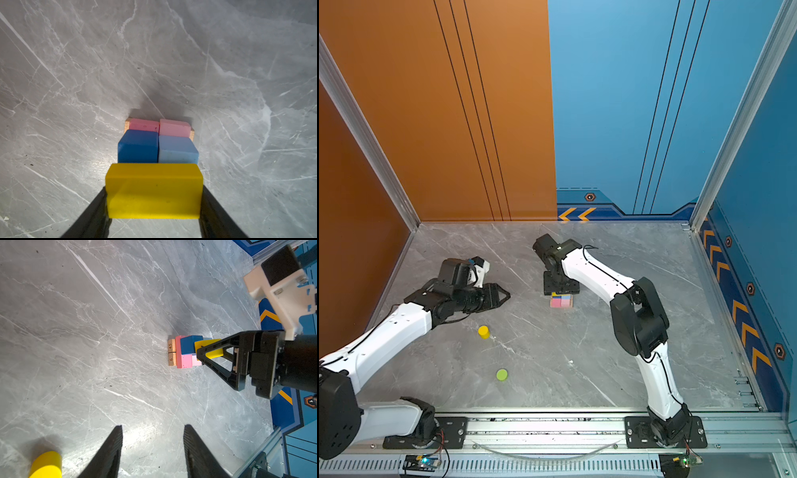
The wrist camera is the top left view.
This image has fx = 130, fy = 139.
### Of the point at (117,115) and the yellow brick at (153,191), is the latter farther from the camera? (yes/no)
no

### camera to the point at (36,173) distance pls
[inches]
6.7 in or so.

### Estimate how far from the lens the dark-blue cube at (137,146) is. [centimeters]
It's about 9.7 cm away.

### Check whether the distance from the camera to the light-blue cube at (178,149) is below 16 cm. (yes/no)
yes

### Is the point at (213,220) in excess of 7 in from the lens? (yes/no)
no

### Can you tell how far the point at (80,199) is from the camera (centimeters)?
18.0 cm or so.

